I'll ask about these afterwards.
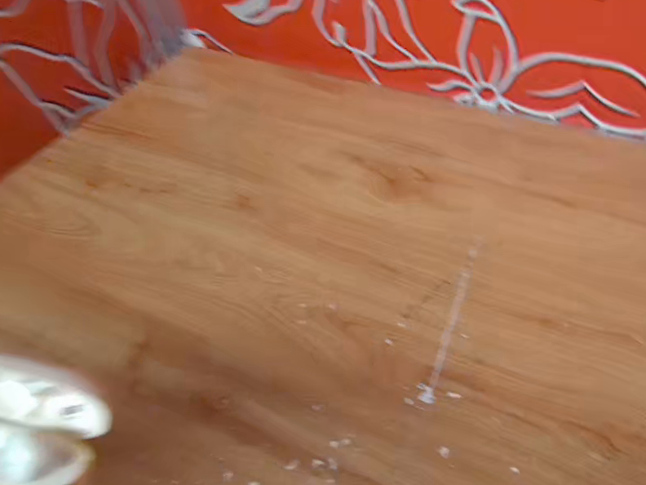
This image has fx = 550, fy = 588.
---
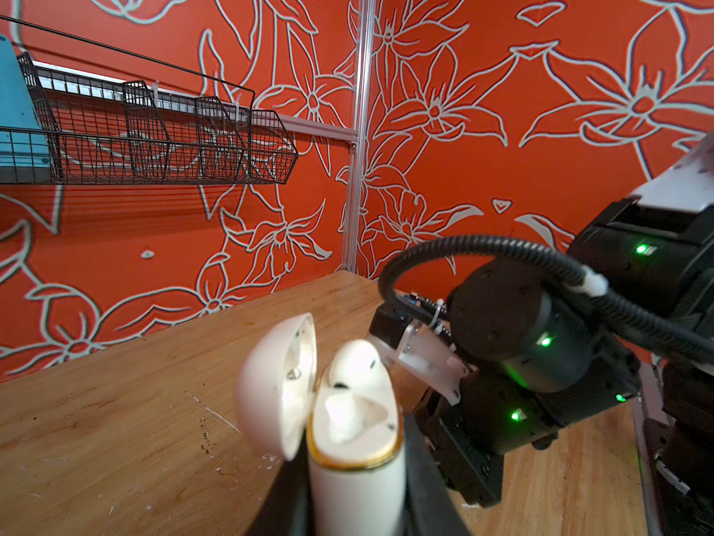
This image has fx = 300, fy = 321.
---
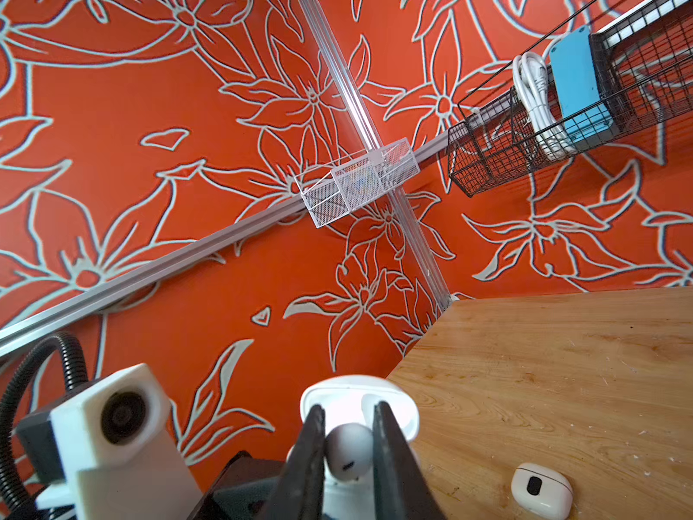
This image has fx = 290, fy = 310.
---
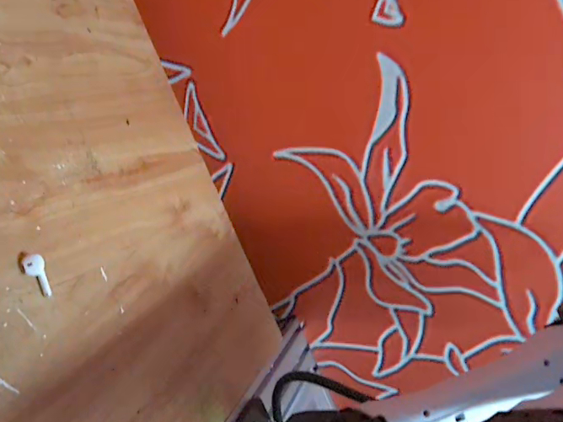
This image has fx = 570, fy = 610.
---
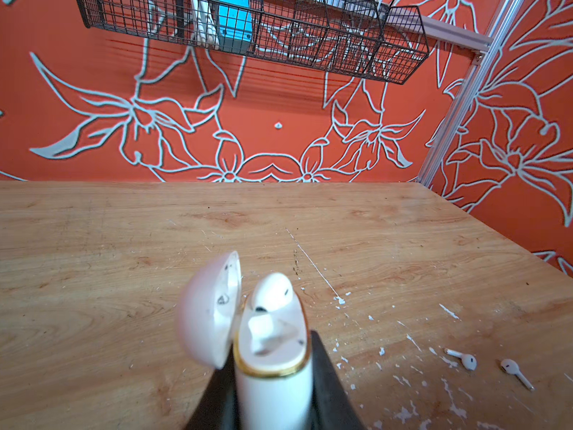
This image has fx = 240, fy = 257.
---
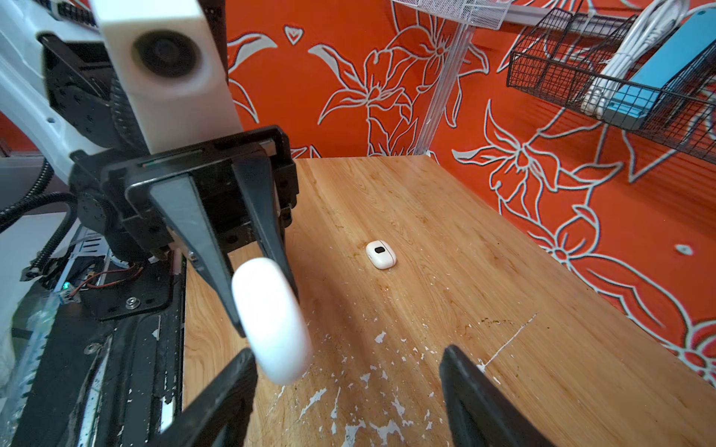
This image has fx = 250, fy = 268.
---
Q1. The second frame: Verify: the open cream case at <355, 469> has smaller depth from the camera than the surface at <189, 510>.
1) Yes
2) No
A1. 1) Yes

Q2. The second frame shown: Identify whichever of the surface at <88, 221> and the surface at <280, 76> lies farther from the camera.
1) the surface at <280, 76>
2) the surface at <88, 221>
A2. 1) the surface at <280, 76>

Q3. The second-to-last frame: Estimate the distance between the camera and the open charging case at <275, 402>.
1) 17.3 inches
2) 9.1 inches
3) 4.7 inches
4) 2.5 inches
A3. 4) 2.5 inches

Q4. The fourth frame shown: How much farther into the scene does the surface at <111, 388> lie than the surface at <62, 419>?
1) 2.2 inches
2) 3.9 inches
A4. 1) 2.2 inches

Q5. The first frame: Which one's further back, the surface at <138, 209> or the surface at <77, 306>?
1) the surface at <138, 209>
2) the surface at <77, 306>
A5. 1) the surface at <138, 209>

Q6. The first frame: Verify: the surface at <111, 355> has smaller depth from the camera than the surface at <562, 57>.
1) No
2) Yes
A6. 2) Yes

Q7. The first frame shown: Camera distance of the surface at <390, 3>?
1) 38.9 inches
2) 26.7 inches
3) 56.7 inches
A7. 2) 26.7 inches

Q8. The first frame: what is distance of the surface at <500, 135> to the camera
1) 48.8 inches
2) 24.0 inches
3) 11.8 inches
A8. 2) 24.0 inches

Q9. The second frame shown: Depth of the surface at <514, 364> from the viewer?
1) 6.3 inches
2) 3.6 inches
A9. 1) 6.3 inches

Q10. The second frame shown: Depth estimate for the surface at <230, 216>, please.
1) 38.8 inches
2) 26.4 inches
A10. 2) 26.4 inches

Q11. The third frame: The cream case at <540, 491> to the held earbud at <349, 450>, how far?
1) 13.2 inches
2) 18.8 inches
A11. 1) 13.2 inches

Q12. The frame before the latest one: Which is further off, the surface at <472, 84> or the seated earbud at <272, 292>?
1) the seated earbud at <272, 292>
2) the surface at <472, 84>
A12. 2) the surface at <472, 84>

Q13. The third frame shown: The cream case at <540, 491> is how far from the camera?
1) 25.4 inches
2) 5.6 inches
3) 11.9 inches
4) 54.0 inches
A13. 3) 11.9 inches

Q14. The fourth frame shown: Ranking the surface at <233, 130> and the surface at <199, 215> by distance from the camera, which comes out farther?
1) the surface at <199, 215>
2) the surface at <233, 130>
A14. 2) the surface at <233, 130>

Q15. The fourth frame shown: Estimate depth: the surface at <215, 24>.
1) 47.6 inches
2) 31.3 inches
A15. 2) 31.3 inches

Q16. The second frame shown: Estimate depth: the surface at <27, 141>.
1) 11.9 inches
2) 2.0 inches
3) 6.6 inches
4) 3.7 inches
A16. 1) 11.9 inches

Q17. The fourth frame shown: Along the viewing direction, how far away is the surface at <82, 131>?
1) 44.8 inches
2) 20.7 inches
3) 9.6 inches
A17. 2) 20.7 inches

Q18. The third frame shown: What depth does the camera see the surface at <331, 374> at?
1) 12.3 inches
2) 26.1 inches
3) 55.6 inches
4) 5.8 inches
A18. 2) 26.1 inches

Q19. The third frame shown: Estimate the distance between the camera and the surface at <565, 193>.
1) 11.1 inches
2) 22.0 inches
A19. 2) 22.0 inches

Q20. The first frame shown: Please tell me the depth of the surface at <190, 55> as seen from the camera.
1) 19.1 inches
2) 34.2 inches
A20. 2) 34.2 inches

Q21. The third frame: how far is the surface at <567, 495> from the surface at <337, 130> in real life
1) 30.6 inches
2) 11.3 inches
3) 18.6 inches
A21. 1) 30.6 inches

